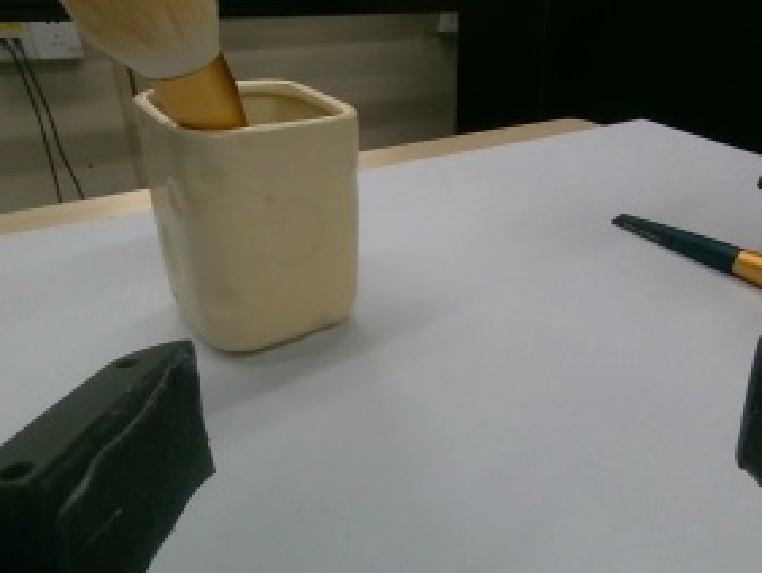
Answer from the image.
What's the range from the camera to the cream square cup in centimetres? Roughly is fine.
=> 24 cm
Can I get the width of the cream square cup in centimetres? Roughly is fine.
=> 9 cm
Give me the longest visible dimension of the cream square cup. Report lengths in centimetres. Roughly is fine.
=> 13 cm
